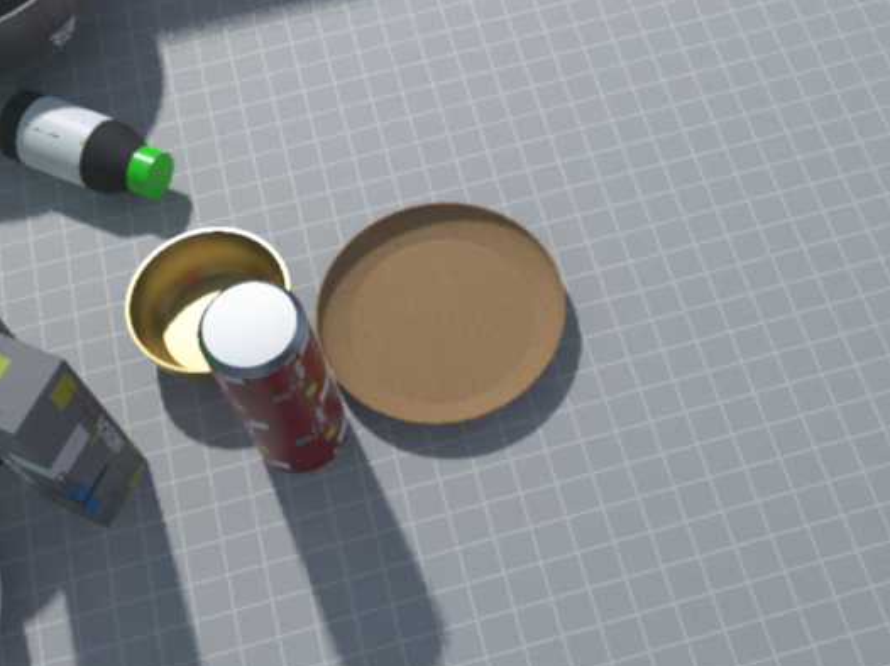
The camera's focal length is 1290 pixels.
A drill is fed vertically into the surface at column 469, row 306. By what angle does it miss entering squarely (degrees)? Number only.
0

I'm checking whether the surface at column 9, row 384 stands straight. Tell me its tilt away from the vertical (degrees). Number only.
90

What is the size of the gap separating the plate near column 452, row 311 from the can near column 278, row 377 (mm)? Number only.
5

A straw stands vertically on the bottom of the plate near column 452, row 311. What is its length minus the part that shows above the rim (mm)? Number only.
14

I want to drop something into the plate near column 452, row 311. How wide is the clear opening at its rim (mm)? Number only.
144

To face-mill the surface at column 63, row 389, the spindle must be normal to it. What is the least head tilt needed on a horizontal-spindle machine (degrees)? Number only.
0

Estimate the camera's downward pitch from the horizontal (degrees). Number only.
62

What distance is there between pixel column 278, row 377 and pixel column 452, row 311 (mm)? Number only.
169

